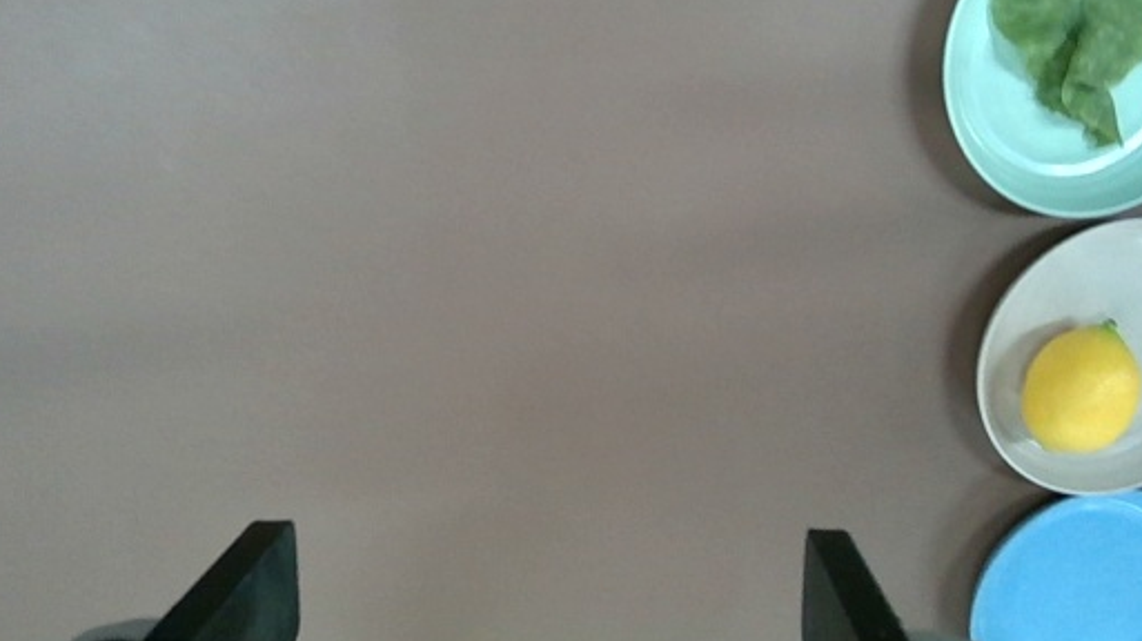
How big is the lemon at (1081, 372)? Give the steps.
Real size ≈ 8.0 cm
Edges: (1081, 328), (1081, 452)
Apparent size = 452 - 328 = 124 px
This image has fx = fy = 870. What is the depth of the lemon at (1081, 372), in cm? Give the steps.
Depth = focal length × real size / apparent size = 870 × 8.0 / 124 = 56.1 cm
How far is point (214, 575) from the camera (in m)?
0.13
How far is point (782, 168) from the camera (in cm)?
55.0
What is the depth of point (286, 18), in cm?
50.2
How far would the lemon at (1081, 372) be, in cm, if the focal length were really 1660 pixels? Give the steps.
Depth = focal length × real size / apparent size = 1660 × 8.0 / 124 = 107.1 cm
